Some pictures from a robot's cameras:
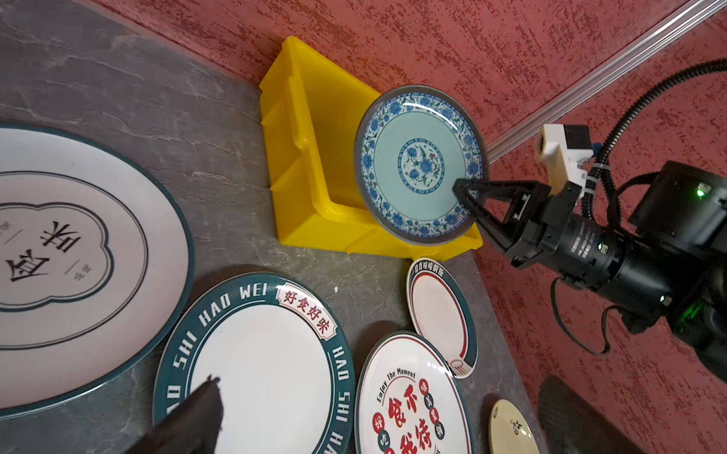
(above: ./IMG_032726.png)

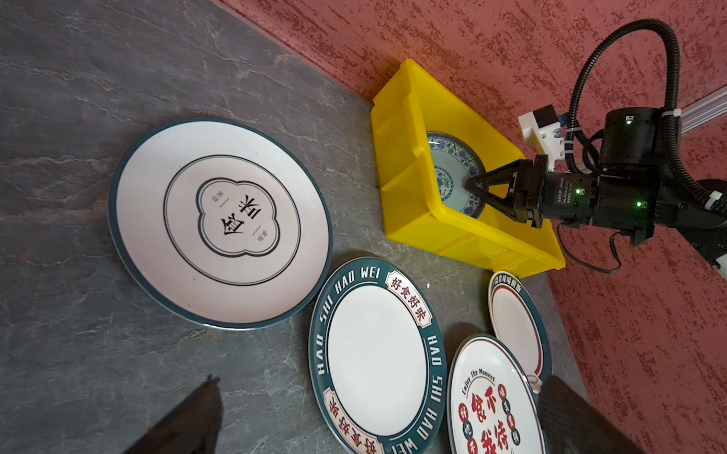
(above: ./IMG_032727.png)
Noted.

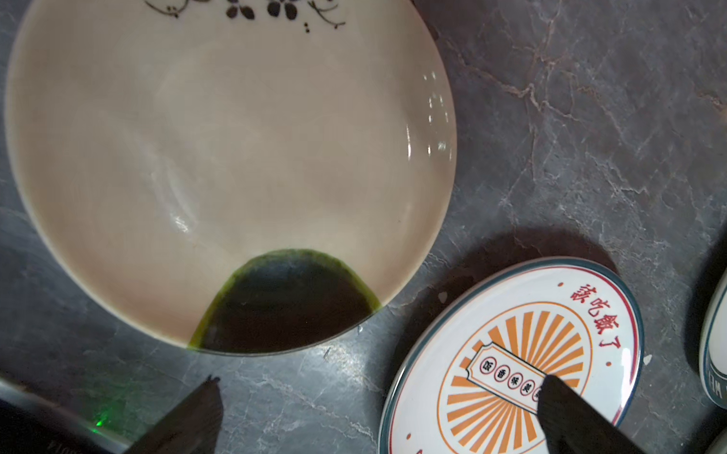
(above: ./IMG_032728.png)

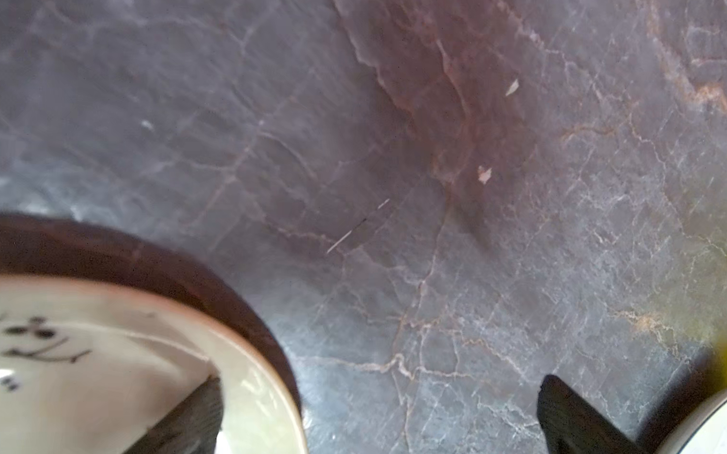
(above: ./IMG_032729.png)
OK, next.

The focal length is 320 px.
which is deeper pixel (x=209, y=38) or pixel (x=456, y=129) pixel (x=456, y=129)
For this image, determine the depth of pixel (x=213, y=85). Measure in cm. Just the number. 8.2
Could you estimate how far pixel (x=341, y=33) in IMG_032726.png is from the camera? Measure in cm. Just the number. 45.7
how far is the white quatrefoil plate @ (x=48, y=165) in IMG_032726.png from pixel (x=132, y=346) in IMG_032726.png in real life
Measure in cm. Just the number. 14.4
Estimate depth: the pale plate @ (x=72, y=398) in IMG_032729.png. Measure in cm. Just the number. 8.9
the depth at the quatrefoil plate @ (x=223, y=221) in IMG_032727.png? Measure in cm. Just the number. 28.7
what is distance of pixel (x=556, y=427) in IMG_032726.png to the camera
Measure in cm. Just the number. 8.5
